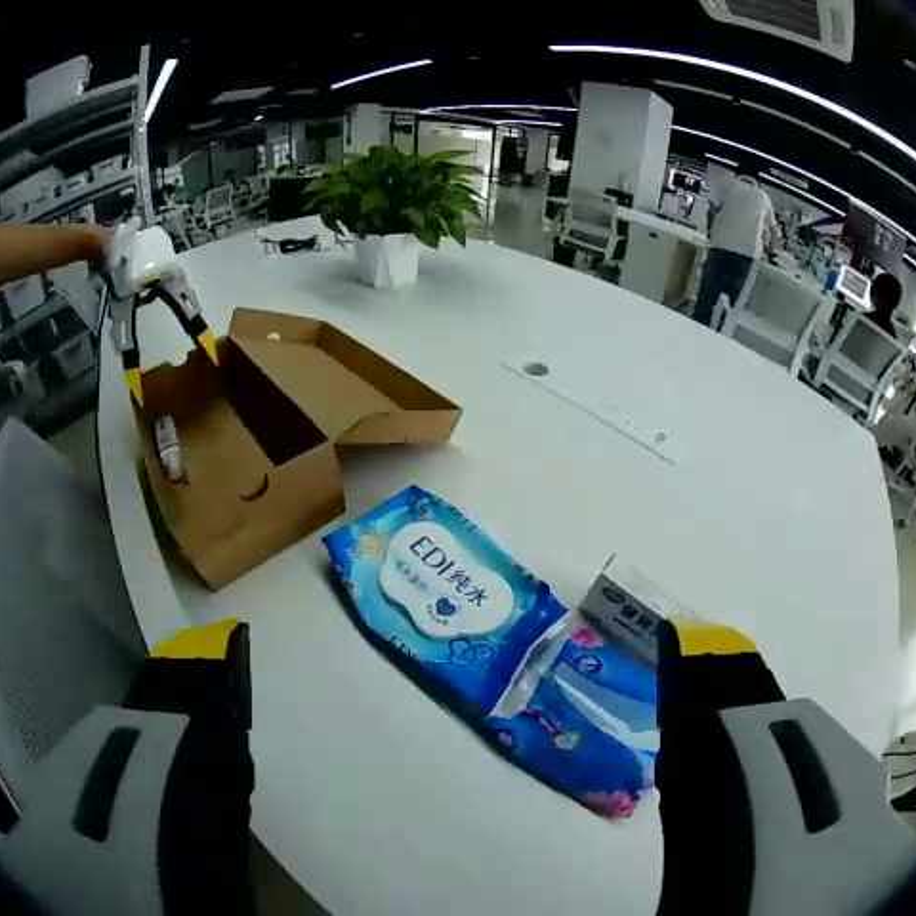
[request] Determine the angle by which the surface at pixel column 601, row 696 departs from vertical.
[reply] ~81 deg
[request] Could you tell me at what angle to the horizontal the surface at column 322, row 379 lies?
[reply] ~30 deg
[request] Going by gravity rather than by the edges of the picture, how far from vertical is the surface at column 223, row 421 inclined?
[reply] ~89 deg
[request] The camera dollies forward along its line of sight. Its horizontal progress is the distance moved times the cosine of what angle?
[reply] ~43 deg
